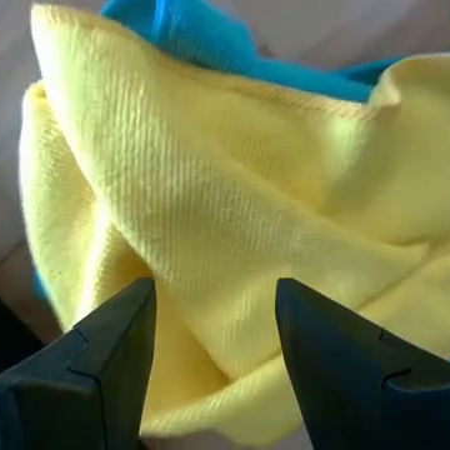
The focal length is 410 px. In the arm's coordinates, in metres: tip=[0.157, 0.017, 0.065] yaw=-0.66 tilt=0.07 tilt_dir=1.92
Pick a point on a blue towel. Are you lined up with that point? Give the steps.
Blue towel: at (183, 25)
Spot straight below the gripper: (219, 259)
Gap right in the picture ≈ -0.013 m
Gap up in the picture ≈ 0.074 m
Picture right, in the arm's axes = (cos(yaw), sin(yaw)) = (cos(-0.66), sin(-0.66)) = (0.790, -0.613)
Picture up, in the arm's axes = (-sin(yaw), cos(yaw)) = (0.613, 0.790)
Move = gap right × picture right + gap up × picture up = -0.013 × (0.790, -0.613) + 0.074 × (0.613, 0.790) = (0.035, 0.066) m
Target = tip + move = (0.157, 0.017) + (0.035, 0.066) = (0.192, 0.083) m
Distance to move = √(0.035² + 0.066²) = 0.075 m
Lined up (within 0.02 m)? 0.075 ≥ 0.02, so no
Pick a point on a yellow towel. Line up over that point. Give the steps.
Yellow towel: at (215, 181)
Spot straight below the gripper: (219, 259)
Gap right in the picture ≈ -0.002 m
Gap up in the picture ≈ 0.027 m
Picture right, in the arm's axes = (cos(yaw), sin(yaw)) = (cos(-0.66), sin(-0.66)) = (0.790, -0.613)
Picture up, in the arm's axes = (-sin(yaw), cos(yaw)) = (0.613, 0.790)
Move = gap right × picture right + gap up × picture up = -0.002 × (0.790, -0.613) + 0.027 × (0.613, 0.790) = (0.015, 0.023) m
Target = tip + move = (0.157, 0.017) + (0.015, 0.023) = (0.172, 0.040) m
Distance to move = √(0.015² + 0.023²) = 0.027 m
Lined up to begin with (within 0.02 m)? 0.027 ≥ 0.02, so no
